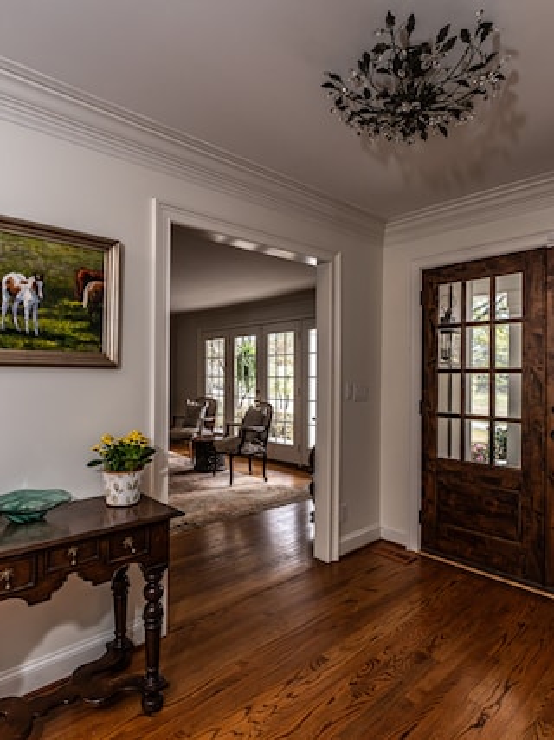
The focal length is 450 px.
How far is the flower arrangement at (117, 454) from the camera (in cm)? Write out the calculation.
Endpoints: (87, 463), (156, 452)
Actual size ≈ 29.5 cm
Size in the image = √((156 - 87)² + (463 - 452)²) = 70 px
Depth = focal length × actual size / size in the image = 450 × 29.5 / 70 = 189.6 cm
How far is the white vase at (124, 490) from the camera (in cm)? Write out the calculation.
Endpoints: (103, 484), (141, 484)
Actual size ≈ 16.0 cm
Size in the image = 141 - 103 = 38 px
Depth = focal length × actual size / size in the image = 450 × 16.0 / 38 = 189.5 cm
